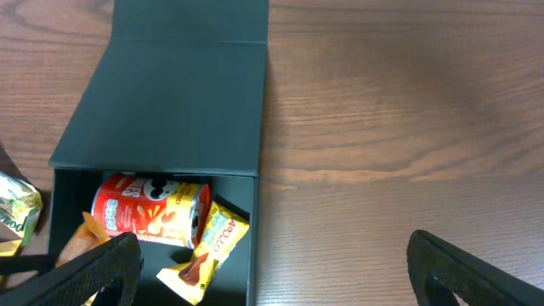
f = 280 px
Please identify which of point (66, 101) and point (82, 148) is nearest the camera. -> Pretty sure it's point (82, 148).
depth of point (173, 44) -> About 34.9cm.
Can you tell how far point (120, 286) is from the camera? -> Roughly 8.6cm.
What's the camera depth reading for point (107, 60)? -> Roughly 33.5cm.
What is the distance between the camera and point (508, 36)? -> That's 34.7cm.
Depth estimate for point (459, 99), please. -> The camera is 34.3cm from point (459, 99).
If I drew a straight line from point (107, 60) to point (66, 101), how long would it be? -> Best guess: 7.8cm.
